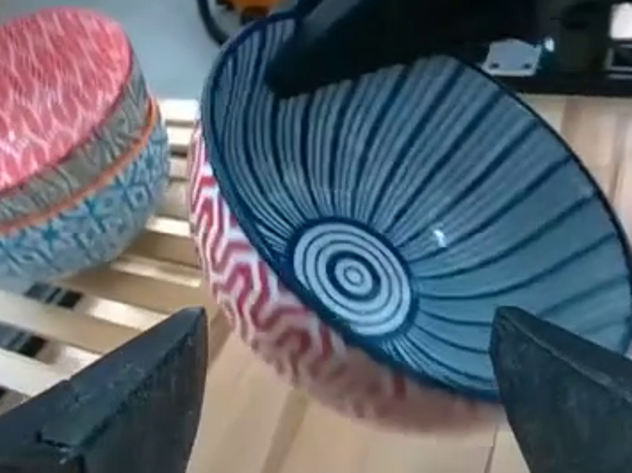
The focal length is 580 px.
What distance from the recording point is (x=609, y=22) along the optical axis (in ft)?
1.780

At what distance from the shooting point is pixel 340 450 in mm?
365

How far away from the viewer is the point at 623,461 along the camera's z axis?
7.1 centimetres

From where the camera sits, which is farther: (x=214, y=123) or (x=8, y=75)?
(x=8, y=75)

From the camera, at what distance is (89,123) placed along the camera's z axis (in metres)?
0.217

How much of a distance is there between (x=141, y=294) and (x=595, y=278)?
0.185 meters

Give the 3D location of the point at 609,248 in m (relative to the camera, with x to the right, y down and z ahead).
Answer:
(0.083, 0.003, 0.165)

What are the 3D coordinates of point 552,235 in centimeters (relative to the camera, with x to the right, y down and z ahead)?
(7.1, 0.0, 17.4)

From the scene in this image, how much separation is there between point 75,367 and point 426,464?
216 millimetres

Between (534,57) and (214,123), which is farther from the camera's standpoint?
(534,57)

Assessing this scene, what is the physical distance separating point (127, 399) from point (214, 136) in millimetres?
82

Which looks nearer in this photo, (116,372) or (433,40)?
(116,372)

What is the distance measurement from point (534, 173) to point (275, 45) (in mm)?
89

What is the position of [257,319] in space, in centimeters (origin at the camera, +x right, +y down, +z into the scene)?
(-1.2, 1.7, 11.8)

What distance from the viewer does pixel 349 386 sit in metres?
0.115

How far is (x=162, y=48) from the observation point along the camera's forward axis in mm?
2733

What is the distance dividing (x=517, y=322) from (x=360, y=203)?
9.1 cm

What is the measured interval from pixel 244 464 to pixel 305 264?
25.1 centimetres

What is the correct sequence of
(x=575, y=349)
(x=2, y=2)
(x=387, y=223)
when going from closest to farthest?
(x=575, y=349) → (x=387, y=223) → (x=2, y=2)

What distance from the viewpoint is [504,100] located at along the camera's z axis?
0.603 feet

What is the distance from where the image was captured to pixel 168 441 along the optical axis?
0.084 meters

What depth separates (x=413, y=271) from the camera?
18.2 centimetres

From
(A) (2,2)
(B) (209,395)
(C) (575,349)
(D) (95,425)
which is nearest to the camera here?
(D) (95,425)
